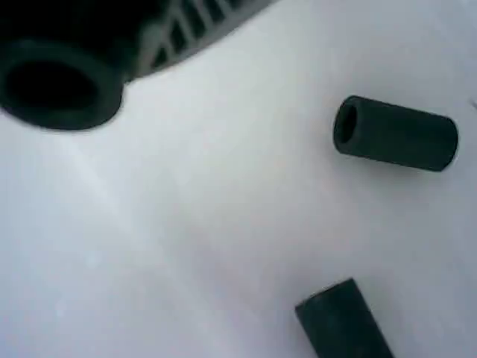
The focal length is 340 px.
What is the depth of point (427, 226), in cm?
12.8
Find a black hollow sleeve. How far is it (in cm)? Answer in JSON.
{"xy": [373, 130], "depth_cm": 10.6}
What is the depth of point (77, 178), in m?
0.094
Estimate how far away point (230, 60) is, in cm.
11.5
